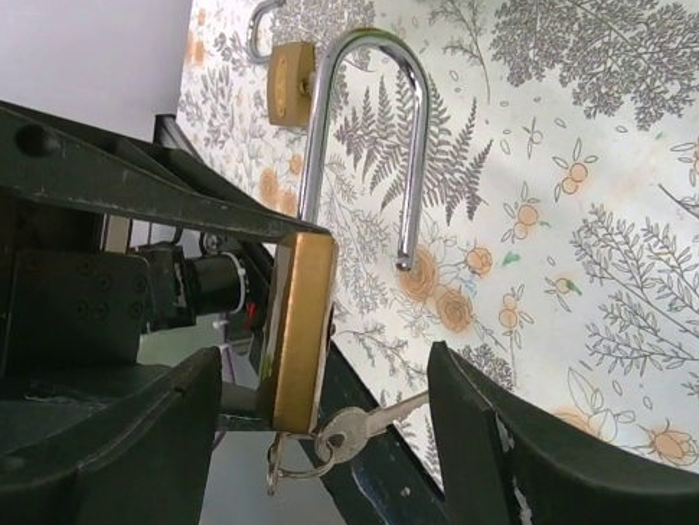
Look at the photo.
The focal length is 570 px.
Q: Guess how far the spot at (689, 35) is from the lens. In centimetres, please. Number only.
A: 24.2
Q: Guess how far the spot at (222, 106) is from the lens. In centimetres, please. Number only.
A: 61.6
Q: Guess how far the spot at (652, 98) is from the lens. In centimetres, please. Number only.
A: 25.7
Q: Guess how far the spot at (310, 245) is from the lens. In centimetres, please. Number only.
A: 14.1
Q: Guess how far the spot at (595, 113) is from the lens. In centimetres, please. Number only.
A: 27.8
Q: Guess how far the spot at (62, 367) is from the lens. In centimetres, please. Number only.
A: 18.1
